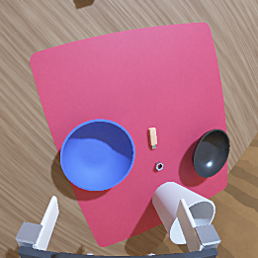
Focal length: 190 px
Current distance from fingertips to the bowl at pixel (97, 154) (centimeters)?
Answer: It measures 14.2 cm.
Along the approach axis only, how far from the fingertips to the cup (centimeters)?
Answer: The cup is 10.5 cm ahead.
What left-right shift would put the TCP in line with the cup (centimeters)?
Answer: It's 8.2 cm right.
